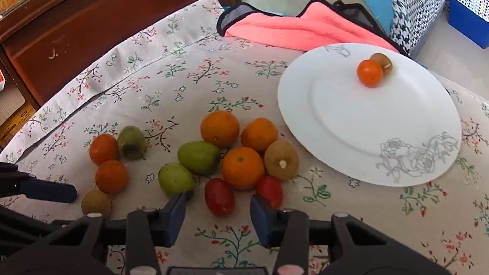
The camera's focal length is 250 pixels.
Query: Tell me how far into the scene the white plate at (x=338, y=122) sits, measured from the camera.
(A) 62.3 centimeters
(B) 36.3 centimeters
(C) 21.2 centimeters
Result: C
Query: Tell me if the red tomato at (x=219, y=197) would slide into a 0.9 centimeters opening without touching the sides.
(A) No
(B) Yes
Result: A
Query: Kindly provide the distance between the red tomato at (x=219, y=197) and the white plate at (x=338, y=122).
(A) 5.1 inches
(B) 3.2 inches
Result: A
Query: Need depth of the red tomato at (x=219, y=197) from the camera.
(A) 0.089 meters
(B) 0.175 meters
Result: B
